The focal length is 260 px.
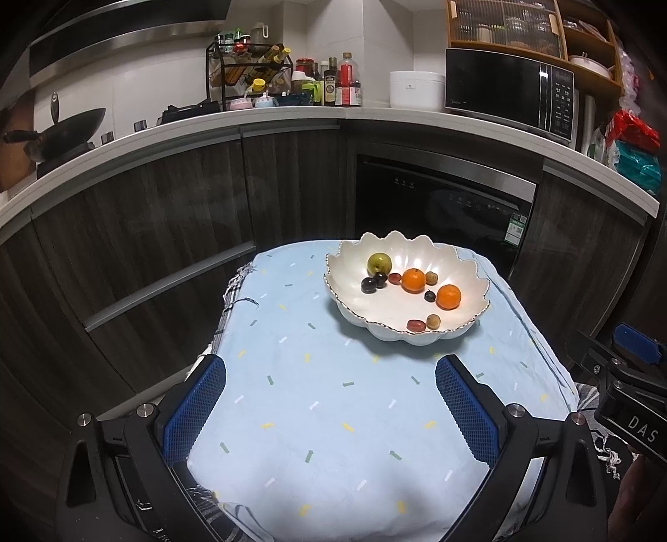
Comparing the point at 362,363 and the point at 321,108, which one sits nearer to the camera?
the point at 362,363

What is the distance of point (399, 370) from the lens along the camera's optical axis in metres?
0.327

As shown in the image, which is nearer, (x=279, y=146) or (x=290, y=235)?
(x=279, y=146)

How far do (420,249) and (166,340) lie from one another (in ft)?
2.430

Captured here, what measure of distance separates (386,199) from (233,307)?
610 millimetres

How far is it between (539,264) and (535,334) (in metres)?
0.257

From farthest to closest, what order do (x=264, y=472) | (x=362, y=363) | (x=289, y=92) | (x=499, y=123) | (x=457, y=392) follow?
(x=289, y=92), (x=499, y=123), (x=362, y=363), (x=264, y=472), (x=457, y=392)

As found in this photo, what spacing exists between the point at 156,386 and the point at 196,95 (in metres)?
1.168

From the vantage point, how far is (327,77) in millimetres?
773

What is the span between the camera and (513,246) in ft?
1.762

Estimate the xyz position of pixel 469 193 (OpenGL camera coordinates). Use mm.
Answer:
(370, 240, -577)

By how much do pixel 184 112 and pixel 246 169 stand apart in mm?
310

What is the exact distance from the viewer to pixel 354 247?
494mm

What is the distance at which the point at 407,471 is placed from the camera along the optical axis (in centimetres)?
21.0

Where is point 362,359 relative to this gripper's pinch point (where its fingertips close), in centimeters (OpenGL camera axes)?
(4.6, -7.1, -21.4)

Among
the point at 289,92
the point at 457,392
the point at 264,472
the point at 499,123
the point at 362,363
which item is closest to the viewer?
the point at 457,392

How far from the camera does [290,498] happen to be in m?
0.189

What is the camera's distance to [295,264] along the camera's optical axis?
54.1cm

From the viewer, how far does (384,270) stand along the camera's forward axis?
470 millimetres

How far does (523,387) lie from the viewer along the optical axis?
27.1 cm

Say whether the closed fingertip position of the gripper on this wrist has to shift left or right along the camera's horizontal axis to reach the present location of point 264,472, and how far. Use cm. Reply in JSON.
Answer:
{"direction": "left", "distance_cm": 7.0}

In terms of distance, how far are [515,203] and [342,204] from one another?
614mm

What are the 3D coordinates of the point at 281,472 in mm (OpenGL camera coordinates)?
(-51, -199, -213)

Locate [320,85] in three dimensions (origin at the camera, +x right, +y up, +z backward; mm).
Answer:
(-38, 792, -794)

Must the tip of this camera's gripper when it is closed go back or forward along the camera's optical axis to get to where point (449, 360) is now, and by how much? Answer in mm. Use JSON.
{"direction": "back", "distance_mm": 33}

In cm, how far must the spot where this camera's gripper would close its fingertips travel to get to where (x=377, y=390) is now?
21.0

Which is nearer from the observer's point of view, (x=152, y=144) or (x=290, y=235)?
(x=152, y=144)
